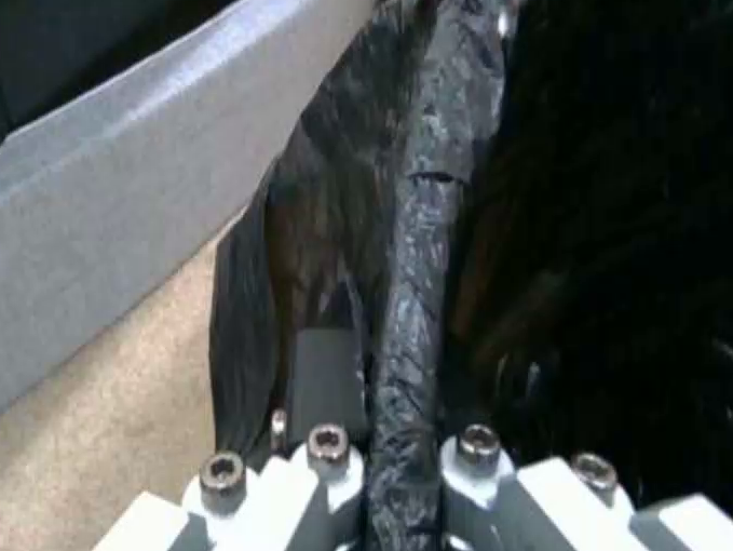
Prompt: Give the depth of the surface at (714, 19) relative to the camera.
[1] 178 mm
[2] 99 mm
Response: [1] 178 mm

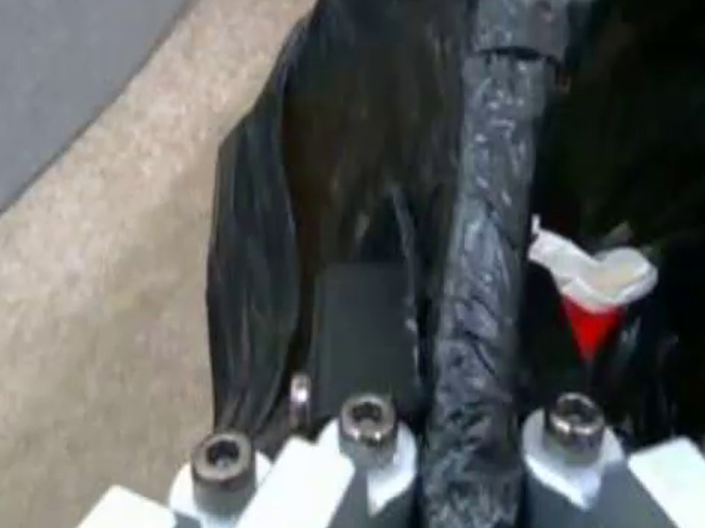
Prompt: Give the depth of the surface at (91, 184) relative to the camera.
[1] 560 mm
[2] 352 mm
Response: [1] 560 mm

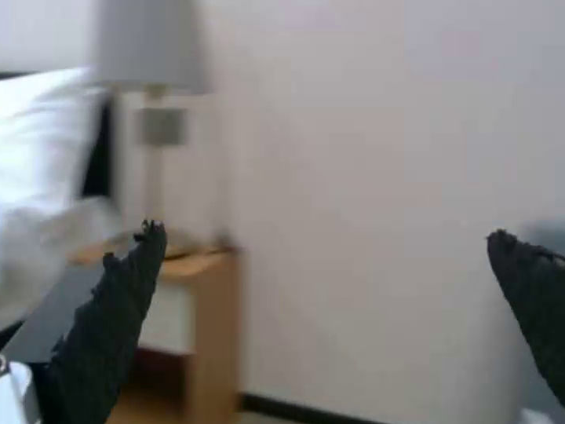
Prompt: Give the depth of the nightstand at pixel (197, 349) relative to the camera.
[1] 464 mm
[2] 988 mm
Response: [2] 988 mm

